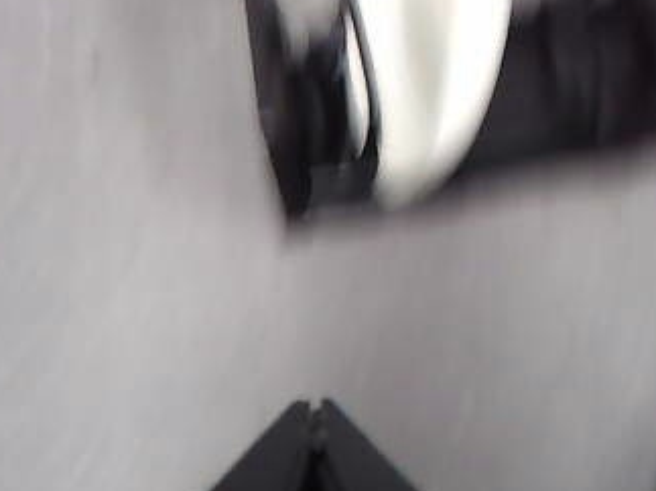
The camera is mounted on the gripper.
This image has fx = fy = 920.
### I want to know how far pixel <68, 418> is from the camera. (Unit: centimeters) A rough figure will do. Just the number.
44

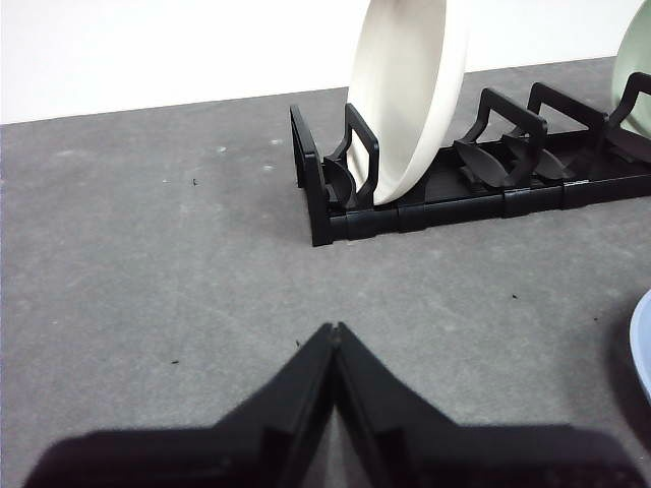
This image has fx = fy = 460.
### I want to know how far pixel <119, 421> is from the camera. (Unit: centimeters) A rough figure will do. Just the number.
25

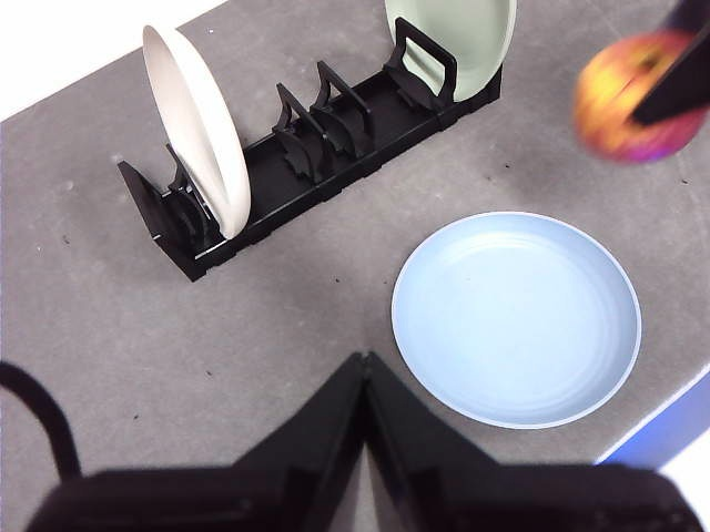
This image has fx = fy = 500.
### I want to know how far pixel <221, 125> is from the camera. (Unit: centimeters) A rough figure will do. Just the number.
39

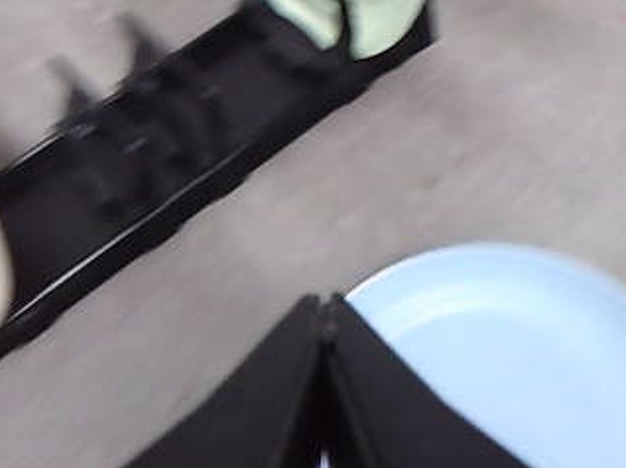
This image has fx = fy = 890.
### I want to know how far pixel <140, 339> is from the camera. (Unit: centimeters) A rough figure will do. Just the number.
52

